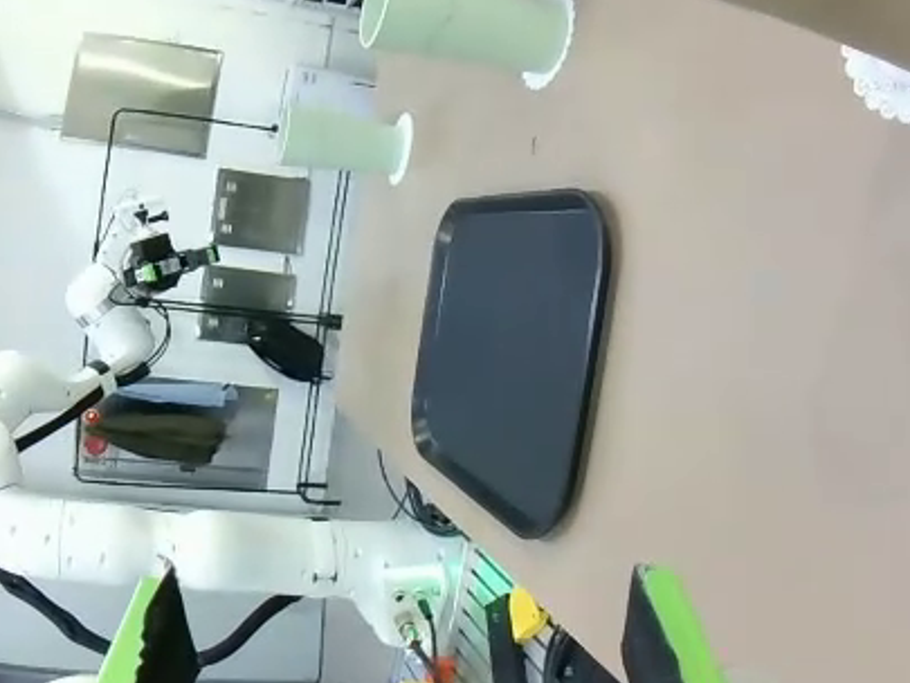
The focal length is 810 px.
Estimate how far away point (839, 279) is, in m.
0.347
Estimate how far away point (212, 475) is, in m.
4.470
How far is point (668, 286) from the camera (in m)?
0.481
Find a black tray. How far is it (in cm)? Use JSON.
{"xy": [517, 286], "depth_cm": 68.0}
